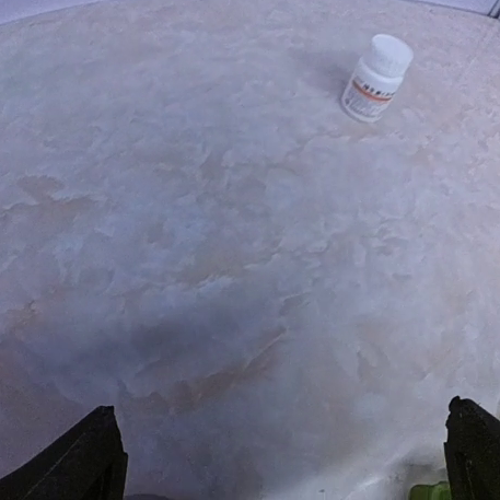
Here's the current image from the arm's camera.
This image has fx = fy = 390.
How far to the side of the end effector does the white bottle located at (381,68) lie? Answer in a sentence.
The left/right displacement of the white bottle located at (381,68) relative to the tool tip is 6.5 cm right.

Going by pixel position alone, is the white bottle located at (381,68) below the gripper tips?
No.

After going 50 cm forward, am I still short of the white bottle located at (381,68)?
No

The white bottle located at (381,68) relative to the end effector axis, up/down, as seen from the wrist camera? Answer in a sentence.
In the wrist view, the vertical jog that puts the tool tip in line with the white bottle located at (381,68) is 8.5 cm up.

